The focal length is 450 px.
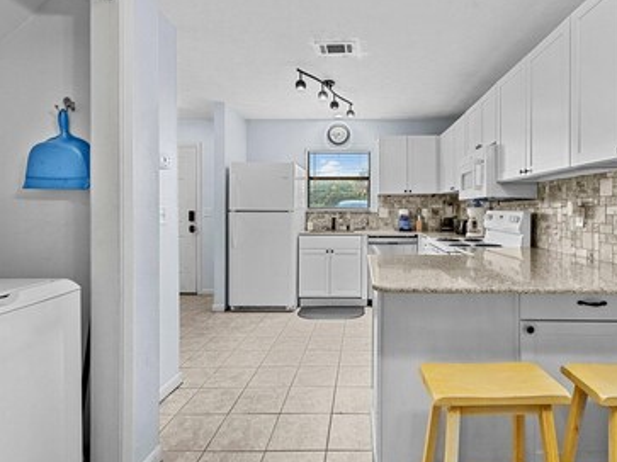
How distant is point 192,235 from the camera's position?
6475 millimetres

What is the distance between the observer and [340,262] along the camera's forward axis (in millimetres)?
5516

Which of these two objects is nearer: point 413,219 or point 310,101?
point 310,101

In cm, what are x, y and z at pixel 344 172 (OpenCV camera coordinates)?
(53, -81, 613)

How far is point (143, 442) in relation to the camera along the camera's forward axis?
2145 millimetres

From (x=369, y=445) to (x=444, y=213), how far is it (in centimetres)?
408

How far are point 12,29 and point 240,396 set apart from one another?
228 centimetres

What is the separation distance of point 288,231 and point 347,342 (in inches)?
68.5

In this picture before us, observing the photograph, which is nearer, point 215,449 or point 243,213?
point 215,449

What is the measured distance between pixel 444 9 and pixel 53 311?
8.38 feet

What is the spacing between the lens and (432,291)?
1635 millimetres

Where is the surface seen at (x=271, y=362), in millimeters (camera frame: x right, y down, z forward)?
(-260, 1025, 3657)

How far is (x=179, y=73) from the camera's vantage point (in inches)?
167

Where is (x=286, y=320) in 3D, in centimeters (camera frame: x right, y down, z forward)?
(-20, 96, 503)

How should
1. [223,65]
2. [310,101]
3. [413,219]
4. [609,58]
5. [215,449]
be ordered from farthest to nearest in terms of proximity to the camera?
[413,219] → [310,101] → [223,65] → [215,449] → [609,58]

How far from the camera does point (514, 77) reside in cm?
295

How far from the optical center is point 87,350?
2.05 meters

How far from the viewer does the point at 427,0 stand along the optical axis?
2564 mm

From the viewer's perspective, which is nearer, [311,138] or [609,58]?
[609,58]

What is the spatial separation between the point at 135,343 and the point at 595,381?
1775 mm

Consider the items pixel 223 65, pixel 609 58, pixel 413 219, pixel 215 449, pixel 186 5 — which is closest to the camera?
pixel 609 58

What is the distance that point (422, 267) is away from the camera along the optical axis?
2.16 metres

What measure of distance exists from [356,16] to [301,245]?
10.4 ft
